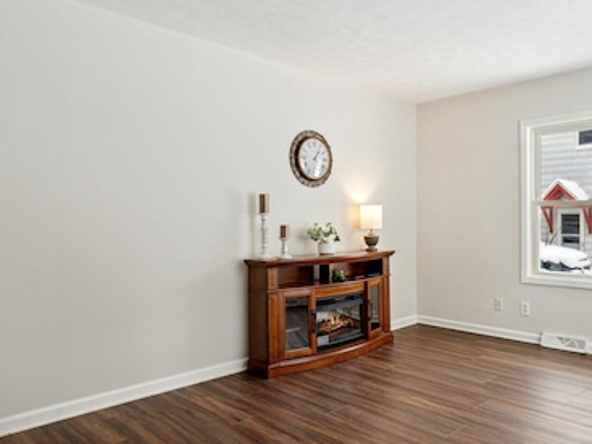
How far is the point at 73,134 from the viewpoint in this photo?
3291mm

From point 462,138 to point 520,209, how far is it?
3.46ft

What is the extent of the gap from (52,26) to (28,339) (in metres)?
1.93

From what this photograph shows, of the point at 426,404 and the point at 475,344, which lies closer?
the point at 426,404

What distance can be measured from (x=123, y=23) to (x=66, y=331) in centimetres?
209

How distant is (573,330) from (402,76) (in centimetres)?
292

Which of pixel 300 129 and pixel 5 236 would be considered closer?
pixel 5 236

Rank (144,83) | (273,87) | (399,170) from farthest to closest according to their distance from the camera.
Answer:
(399,170)
(273,87)
(144,83)

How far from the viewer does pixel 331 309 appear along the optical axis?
426 centimetres

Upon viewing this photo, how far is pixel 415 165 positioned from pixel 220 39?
2802mm

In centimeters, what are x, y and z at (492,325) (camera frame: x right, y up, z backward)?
(210, -110, -487)

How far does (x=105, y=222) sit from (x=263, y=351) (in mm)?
1520

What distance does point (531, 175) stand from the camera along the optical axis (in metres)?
4.61

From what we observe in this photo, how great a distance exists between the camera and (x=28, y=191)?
3.14m

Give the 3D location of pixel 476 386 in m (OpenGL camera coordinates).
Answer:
(1.34, -1.22, -3.40)

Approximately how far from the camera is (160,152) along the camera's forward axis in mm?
3650

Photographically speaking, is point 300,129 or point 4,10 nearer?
point 4,10

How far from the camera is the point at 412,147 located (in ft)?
18.4

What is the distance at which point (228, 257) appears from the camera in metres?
4.03

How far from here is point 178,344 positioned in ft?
12.3

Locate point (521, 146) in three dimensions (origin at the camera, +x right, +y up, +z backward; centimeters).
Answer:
(229, 77, -461)

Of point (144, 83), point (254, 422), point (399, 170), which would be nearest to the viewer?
point (254, 422)

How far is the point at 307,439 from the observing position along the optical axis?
271 centimetres
